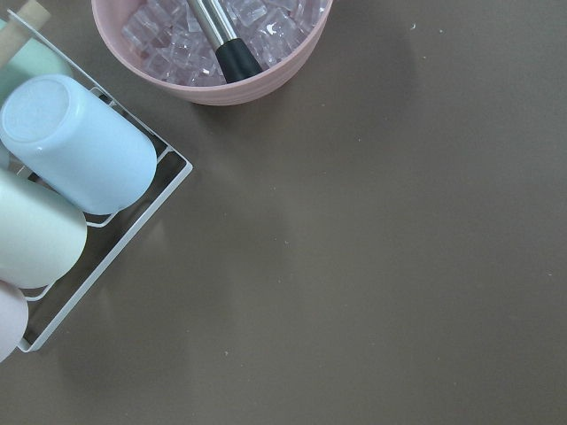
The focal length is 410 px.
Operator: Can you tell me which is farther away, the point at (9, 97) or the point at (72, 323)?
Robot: the point at (72, 323)
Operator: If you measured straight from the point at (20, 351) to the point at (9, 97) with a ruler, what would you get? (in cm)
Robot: roughly 25.5 centimetres
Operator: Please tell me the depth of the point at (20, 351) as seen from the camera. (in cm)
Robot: roughly 38.6 centimetres
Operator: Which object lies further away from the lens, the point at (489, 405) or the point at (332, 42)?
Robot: the point at (332, 42)
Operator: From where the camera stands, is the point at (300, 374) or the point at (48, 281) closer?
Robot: the point at (48, 281)
